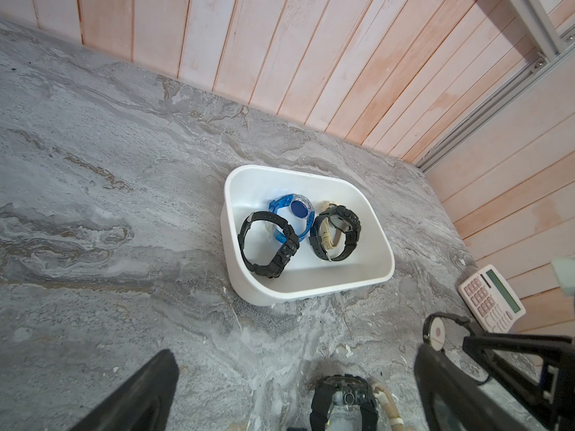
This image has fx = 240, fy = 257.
In the real scene, pixel column 297, row 371 and pixel column 59, row 287 are separated by 237 mm, point to point.
Along the camera's viewing axis, pixel column 303, row 38 is 447 mm out.
The segment joining pixel column 540, row 132 and pixel column 461, row 249 has a length of 320 mm.
In this image, the depth of pixel column 132, row 160 is roughly 306 mm.
The distance from the camera to pixel column 540, row 132 minus the distance to pixel column 130, row 205 comes out to 294 mm.
From where the picture was taken, pixel column 59, row 287 is about 212 mm away.
Seen from the camera, of pixel column 461, row 249 and pixel column 297, row 371 the further one is pixel column 461, row 249.
